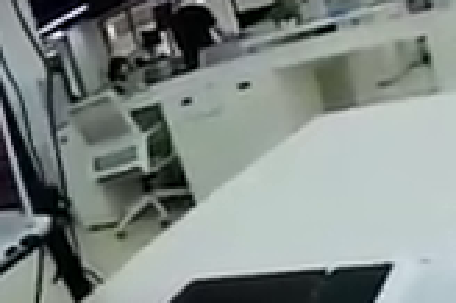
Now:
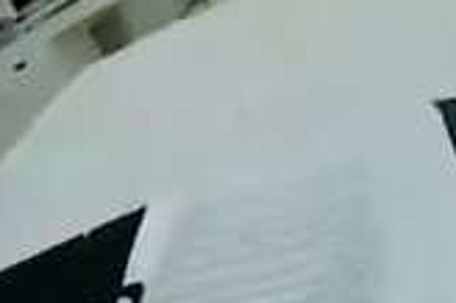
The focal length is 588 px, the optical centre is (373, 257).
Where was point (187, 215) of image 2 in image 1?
[425, 280]
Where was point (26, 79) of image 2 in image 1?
[249, 100]
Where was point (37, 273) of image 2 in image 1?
[278, 288]
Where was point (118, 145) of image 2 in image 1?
[357, 200]
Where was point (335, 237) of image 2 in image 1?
out of view
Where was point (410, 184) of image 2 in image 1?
out of view
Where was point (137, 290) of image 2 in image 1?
out of view
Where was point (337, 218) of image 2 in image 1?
out of view
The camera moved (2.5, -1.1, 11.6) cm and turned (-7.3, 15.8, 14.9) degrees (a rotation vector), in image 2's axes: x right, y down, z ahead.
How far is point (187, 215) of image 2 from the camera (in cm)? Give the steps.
Match in image 1: (425, 280)
Lens distortion: too large to triangulate
Depth by eye ≈ 36.9 cm
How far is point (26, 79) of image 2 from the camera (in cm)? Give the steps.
Match in image 1: (249, 100)
Lens distortion: too large to triangulate
Depth by eye ≈ 221.2 cm
